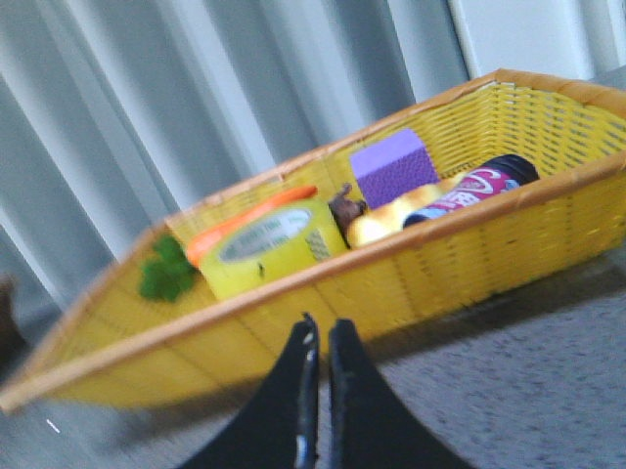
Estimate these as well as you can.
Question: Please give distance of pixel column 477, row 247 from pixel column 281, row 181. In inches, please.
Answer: 11.9 in.

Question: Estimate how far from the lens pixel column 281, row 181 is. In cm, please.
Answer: 50.2 cm.

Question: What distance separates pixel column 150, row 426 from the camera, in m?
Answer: 0.308 m.

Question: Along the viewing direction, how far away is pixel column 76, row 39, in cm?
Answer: 67.5 cm.

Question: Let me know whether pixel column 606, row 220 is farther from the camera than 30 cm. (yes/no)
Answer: No.

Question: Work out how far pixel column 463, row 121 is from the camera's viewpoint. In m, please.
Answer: 0.453 m.

